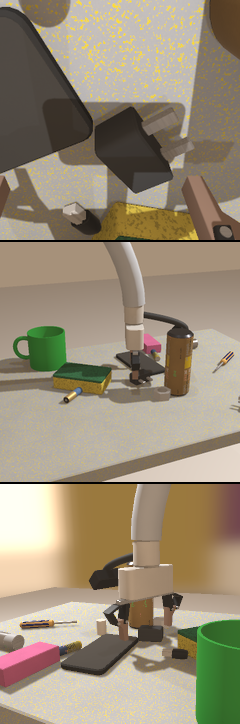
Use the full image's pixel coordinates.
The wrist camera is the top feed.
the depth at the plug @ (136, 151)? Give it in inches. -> 3.9 in
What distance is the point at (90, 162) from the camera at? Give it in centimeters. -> 13.6 cm
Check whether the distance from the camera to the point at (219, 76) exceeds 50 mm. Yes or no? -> Yes
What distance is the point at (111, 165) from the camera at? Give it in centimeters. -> 10.5 cm
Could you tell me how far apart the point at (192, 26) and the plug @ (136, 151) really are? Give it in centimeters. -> 5.6 cm
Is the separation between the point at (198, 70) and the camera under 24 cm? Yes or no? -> Yes
